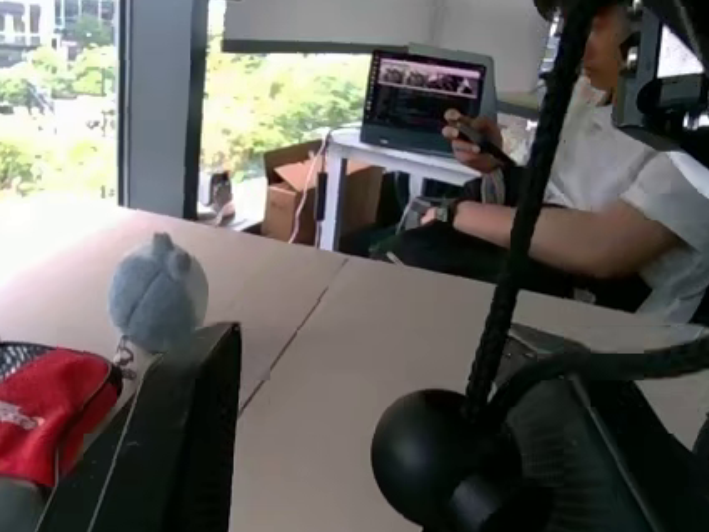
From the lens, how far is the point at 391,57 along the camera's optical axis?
1.30 m

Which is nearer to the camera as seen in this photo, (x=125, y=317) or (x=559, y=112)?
(x=559, y=112)

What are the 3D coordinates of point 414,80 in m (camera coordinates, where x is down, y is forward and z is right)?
(-0.361, 1.313, 0.115)

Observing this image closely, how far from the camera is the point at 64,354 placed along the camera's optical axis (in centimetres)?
36.8

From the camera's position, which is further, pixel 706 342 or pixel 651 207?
pixel 651 207

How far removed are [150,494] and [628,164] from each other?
101.4cm

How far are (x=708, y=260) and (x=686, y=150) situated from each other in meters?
0.87

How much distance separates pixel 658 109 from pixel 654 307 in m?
0.89

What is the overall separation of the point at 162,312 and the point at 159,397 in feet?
1.18

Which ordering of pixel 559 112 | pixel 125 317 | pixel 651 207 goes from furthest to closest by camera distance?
pixel 651 207 > pixel 125 317 > pixel 559 112

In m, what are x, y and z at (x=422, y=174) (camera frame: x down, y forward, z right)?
(-0.162, 1.188, 0.120)

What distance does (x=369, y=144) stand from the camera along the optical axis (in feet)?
3.91

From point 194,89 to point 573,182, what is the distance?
642 mm

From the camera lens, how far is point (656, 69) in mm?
136

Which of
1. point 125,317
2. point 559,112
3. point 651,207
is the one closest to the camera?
point 559,112

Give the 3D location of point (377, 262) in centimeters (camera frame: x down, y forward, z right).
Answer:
(-0.3, 69.0, 2.4)

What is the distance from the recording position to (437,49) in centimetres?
134.1

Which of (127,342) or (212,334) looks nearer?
(212,334)

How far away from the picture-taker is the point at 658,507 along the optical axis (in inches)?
2.48

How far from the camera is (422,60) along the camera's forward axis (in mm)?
1323

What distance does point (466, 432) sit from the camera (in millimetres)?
83

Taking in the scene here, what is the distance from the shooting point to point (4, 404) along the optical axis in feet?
1.06

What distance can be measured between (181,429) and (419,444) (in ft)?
0.10
